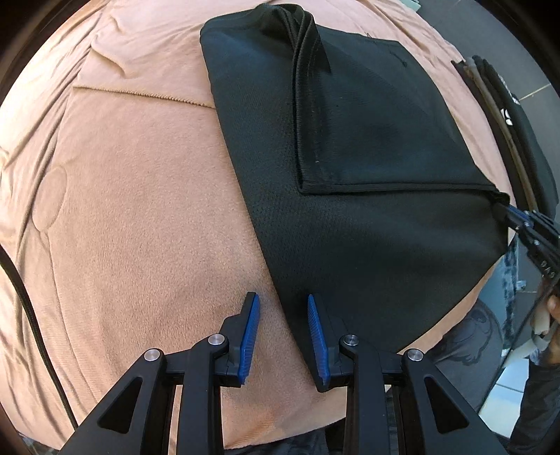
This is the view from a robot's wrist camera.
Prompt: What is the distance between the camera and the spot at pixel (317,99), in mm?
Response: 129 millimeters

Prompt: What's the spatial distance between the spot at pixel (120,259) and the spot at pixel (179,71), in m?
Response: 0.146 meters

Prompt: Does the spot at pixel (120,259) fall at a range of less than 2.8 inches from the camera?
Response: no

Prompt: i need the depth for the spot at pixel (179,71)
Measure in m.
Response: 0.115 meters

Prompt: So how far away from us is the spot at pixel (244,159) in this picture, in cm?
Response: 11.6 centimeters

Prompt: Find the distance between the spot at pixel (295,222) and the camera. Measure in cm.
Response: 11.6 centimeters

